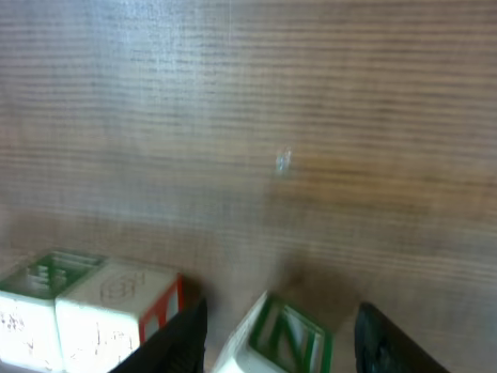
- in-plane offset from the gripper axis to the green-faced cube located at (x=276, y=352): Left 0.1 centimetres, down 1.0 centimetres.
